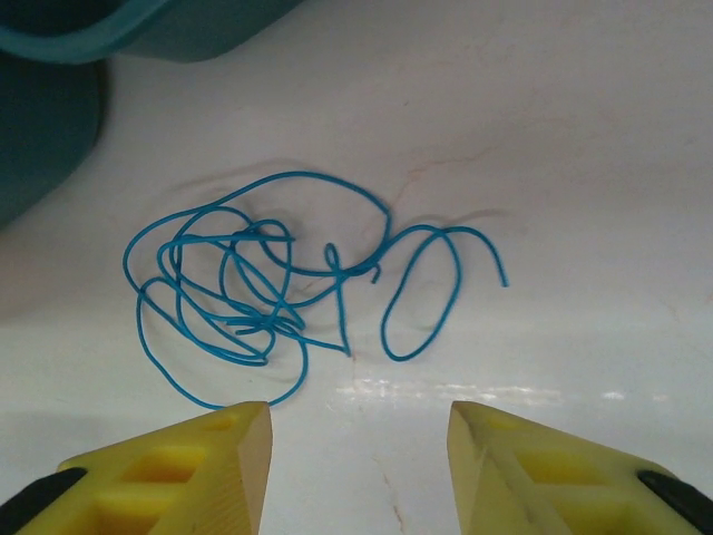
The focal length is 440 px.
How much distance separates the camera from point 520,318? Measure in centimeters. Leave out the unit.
15.6
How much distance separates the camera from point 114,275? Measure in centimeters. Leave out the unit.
20.4
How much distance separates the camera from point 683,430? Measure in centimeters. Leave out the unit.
14.9
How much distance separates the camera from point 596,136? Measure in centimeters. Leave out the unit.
13.6
